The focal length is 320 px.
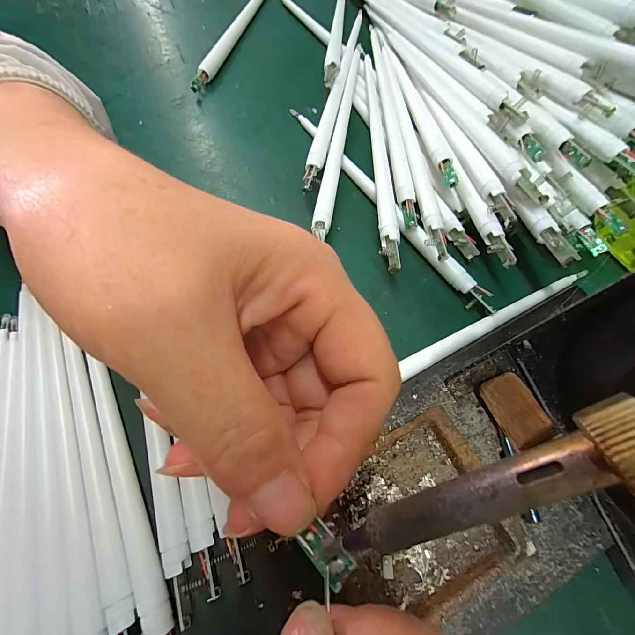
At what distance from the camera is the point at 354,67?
255mm

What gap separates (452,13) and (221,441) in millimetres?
336

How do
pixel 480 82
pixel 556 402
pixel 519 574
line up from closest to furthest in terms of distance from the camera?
pixel 519 574, pixel 556 402, pixel 480 82

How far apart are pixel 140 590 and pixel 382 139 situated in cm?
28.8

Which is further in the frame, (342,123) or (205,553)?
(342,123)

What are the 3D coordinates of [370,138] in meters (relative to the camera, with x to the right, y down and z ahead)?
(0.039, -0.131, 0.233)

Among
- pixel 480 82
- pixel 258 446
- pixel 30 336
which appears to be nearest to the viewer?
pixel 258 446

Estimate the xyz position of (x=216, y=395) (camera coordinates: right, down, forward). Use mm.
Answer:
(-20, 15, 62)

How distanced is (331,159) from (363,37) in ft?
0.452

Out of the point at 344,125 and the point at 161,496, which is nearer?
the point at 161,496

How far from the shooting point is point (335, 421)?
86 mm

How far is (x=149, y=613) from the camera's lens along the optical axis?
12.5cm

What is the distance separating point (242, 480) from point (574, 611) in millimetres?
175

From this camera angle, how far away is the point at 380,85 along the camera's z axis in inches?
9.96

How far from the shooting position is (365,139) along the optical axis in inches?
9.17

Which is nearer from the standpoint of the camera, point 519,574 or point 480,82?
point 519,574

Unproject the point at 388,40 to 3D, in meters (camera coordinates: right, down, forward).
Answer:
(0.058, -0.227, 0.260)

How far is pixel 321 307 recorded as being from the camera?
85 millimetres

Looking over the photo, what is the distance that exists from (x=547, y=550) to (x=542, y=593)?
0.016m

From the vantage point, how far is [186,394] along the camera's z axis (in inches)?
2.39

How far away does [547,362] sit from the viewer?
15.2 centimetres

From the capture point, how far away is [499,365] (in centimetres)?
16.7

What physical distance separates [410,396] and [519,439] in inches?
1.99
